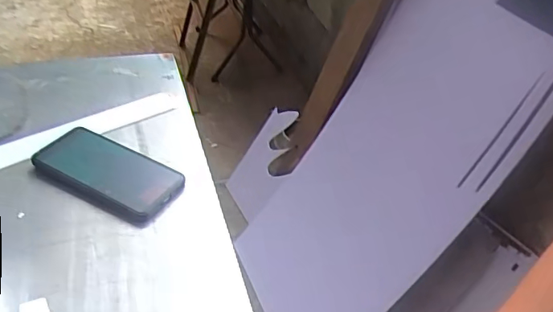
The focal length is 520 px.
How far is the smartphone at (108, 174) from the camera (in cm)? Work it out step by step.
Edges: (49, 143), (168, 203)
Actual size across the view ~ 14.5 cm
Size in the image = sqrt((168 - 49)**2 + (203 - 143)**2) = 133 px
Depth = focal length * actual size / size in the image = 520 * 14.5 / 133 = 56.7 cm
